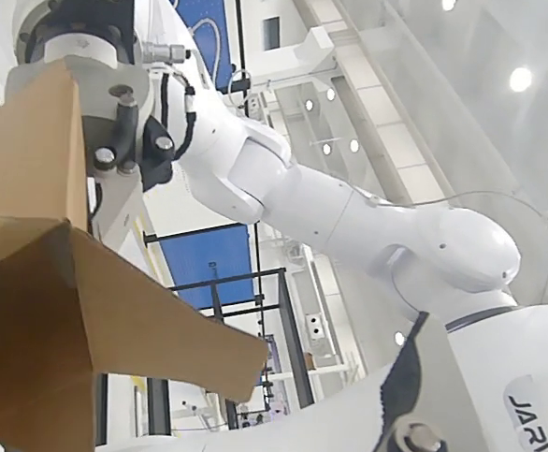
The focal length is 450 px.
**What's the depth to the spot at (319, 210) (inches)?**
~21.5 inches

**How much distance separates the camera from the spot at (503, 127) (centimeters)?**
~482.2 centimeters

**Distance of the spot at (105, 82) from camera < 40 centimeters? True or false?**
true

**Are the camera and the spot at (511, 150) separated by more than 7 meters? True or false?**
false

